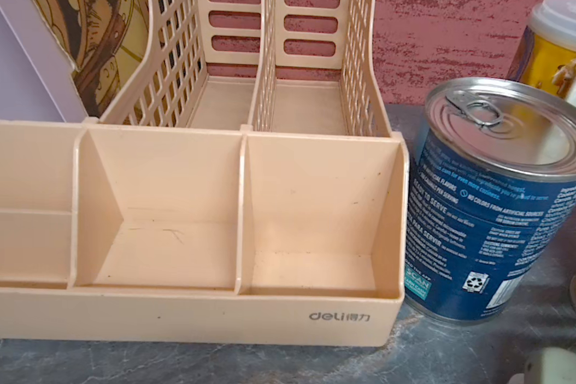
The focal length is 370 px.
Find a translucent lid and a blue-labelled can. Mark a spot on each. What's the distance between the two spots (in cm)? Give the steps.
Translucent lid: pixel (568, 19), depth ≈ 19.3 cm
Blue-labelled can: pixel (510, 151), depth ≈ 17.0 cm
Offset in the image plane ≈ 8.1 cm
Depth offset = 19.3 - 17.0 = 2.3 cm
Total distance = √(offset in the image plane² + depth offset²) = √(8.1² + 2.3²) = 8.4 cm
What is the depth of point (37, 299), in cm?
17.8
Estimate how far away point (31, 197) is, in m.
0.21
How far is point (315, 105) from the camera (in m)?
0.40
